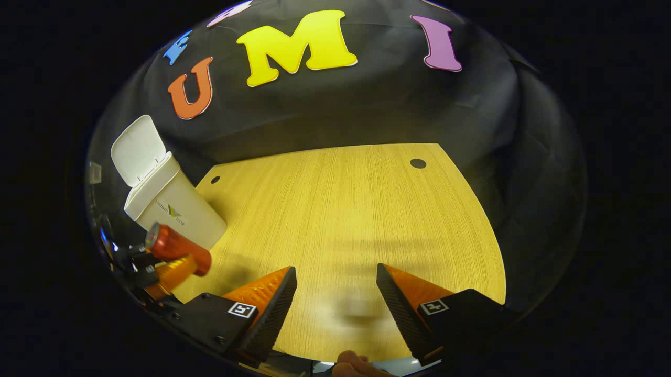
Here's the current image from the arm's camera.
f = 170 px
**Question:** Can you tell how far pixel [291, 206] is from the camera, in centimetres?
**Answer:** 41.4 centimetres.

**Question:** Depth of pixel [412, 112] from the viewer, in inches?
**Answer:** 17.6 inches.

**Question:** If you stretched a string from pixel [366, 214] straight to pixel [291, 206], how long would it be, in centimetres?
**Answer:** 18.9 centimetres.

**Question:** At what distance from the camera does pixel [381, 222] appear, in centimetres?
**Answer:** 34.2 centimetres.

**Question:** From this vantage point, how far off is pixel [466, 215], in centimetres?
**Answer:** 30.7 centimetres.

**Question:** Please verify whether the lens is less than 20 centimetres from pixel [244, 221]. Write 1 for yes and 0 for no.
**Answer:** 0

